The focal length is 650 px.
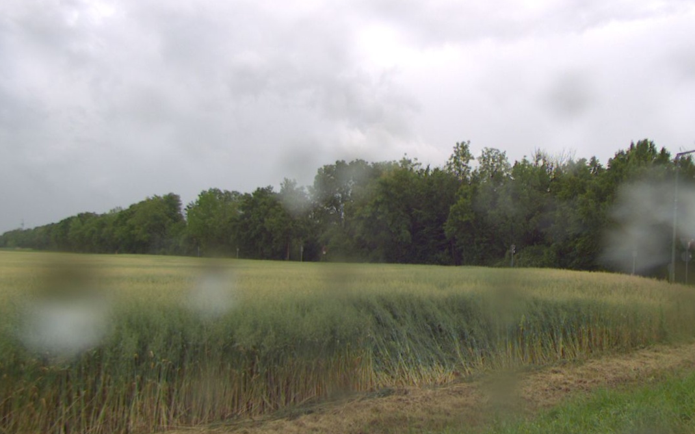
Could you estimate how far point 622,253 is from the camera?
183 ft

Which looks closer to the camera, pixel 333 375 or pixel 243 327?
pixel 243 327

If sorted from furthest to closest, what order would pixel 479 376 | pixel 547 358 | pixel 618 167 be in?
pixel 618 167, pixel 547 358, pixel 479 376

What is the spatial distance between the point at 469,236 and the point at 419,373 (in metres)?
61.3

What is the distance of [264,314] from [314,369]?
83cm

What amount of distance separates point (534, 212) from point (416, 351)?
213 feet

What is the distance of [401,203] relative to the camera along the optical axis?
260ft

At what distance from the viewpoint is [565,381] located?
8445mm

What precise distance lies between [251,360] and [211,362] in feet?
1.90

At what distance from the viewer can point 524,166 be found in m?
65.5

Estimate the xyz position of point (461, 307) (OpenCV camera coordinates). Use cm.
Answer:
(200, 151, 1109)

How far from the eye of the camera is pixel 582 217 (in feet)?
193

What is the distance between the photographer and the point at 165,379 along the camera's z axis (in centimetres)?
652

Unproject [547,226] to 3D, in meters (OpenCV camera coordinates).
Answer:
(20.44, 0.95, 65.18)

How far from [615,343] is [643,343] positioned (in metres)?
0.75

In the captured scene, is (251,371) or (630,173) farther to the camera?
(630,173)

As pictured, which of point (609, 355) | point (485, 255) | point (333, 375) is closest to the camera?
point (333, 375)

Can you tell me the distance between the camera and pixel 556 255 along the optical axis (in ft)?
200

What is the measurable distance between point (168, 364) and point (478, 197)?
6626 cm

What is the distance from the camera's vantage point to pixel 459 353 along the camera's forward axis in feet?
31.1

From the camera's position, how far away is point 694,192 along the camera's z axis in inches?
2112

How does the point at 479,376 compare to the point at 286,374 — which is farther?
the point at 479,376

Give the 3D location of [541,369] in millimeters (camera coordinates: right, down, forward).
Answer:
(2876, 2167, 9300)
